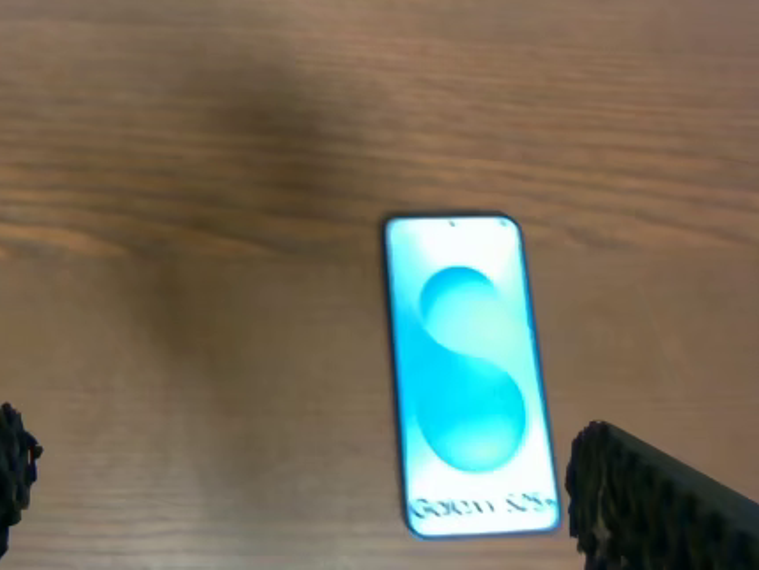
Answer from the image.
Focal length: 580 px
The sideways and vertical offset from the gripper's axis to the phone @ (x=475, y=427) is 8 cm to the right and 13 cm down.
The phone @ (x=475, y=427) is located 21 cm from the end effector's fingertips.
